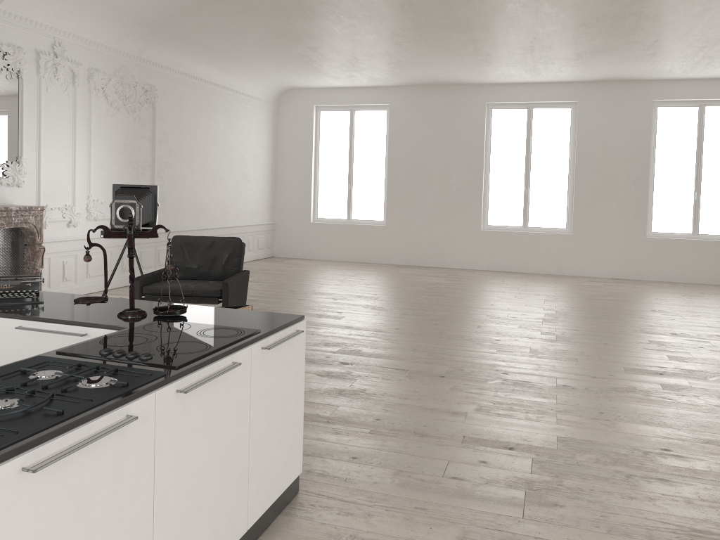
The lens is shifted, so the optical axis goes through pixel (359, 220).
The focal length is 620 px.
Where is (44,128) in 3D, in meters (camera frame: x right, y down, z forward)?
(-3.94, -1.15, 7.76)

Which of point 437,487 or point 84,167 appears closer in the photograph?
point 437,487

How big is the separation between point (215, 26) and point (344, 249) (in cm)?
624

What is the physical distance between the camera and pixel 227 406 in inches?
92.0

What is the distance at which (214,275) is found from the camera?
687cm

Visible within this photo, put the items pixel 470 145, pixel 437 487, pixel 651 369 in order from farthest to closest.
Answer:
pixel 470 145
pixel 651 369
pixel 437 487

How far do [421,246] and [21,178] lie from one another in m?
8.00

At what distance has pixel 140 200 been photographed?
6901 millimetres

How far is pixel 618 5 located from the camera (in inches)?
291

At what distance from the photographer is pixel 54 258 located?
7.99 meters

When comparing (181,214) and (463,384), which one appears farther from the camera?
(181,214)

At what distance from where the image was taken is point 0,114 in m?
7.15

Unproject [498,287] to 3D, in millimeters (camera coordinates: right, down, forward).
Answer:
(2312, 1126, 10349)

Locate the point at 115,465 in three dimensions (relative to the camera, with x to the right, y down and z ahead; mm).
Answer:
(-684, 687, 1739)

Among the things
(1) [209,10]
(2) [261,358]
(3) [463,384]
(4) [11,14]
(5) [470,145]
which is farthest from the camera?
(5) [470,145]

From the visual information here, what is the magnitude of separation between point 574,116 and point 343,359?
8.77 m

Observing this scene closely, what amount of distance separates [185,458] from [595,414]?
10.6 ft

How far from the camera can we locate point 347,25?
8609mm

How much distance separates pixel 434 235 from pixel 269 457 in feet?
35.0

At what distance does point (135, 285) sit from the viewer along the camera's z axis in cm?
621

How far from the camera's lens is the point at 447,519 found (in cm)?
287

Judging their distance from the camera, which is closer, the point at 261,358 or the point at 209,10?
the point at 261,358

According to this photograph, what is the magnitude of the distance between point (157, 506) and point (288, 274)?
30.6 feet
